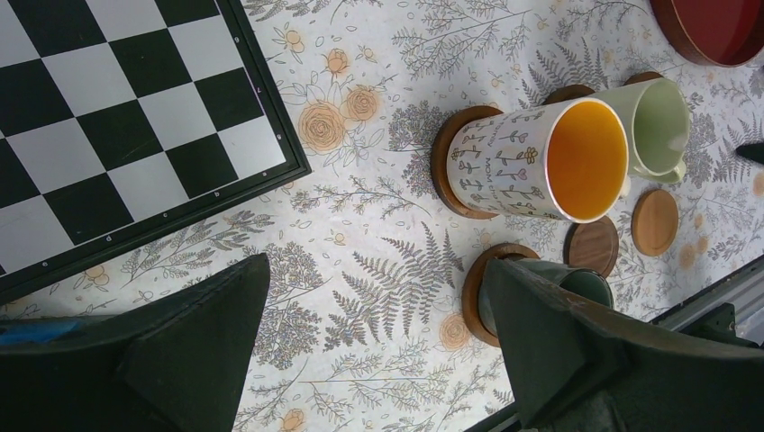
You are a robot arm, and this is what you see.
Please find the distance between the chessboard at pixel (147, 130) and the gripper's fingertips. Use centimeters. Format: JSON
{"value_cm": 19.5}
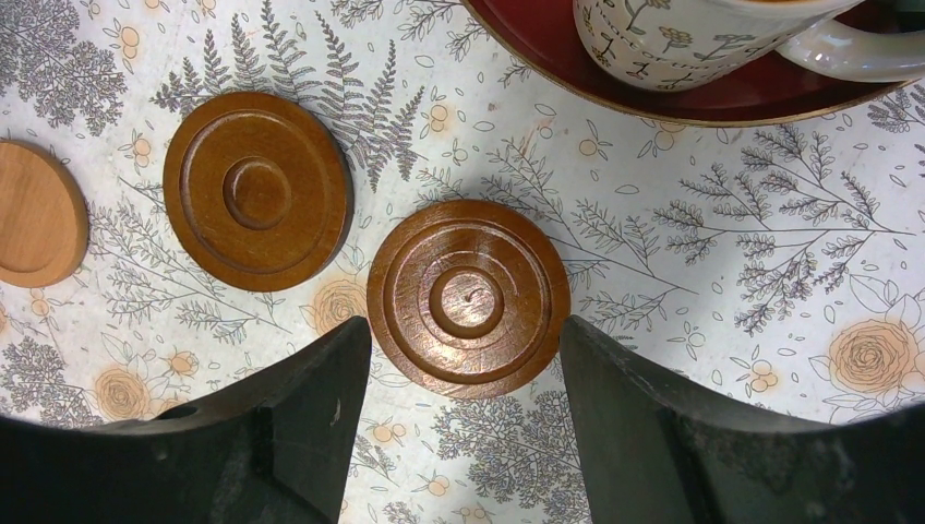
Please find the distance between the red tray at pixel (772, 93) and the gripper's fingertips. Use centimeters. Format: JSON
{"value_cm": 17.6}
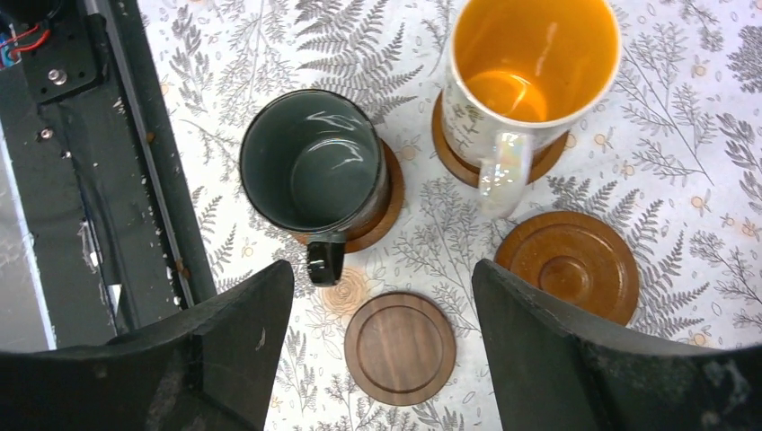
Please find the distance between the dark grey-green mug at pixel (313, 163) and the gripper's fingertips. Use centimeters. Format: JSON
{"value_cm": 19.3}
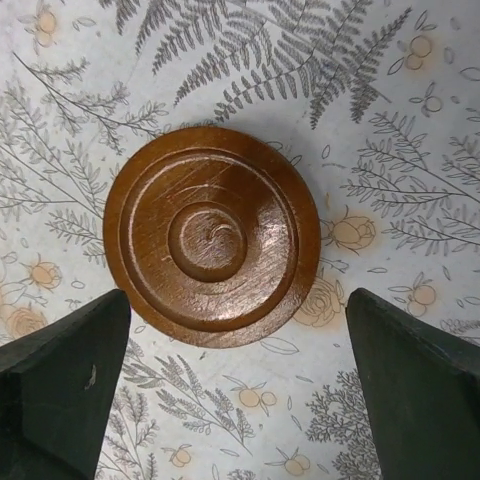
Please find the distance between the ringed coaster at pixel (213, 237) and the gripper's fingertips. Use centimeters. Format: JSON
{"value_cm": 6.7}
